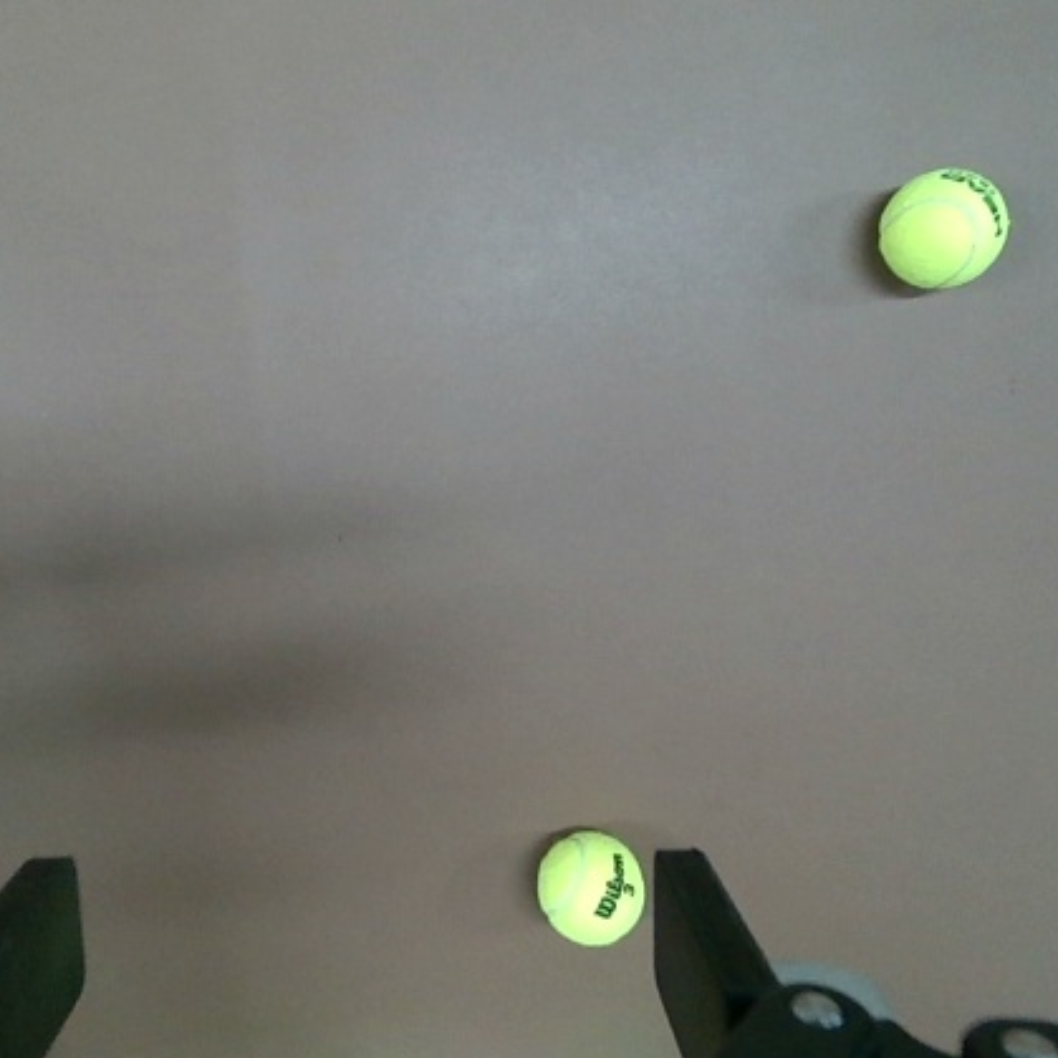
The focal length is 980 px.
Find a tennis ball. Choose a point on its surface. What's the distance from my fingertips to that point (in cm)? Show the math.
Where the fingertips would meet: pixel (368, 867), depth ≈ 16.4 cm
Tennis ball: pixel (945, 223), depth ≈ 54.2 cm
Ahead = object depth - fingertip depth = 54.2 - 16.4 = 37.8 cm
Right of the fingertips ≈ 29.7 cm
Down from the fingertips ≈ -22.1 cm
Distance = sqrt(ahead^2 + right^2 + down^2) = sqrt(37.8^2 + 29.7^2 + (-22.1)^2) = 52.9 cm
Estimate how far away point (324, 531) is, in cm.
62.5
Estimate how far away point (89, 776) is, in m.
0.65
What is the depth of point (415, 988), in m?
0.68
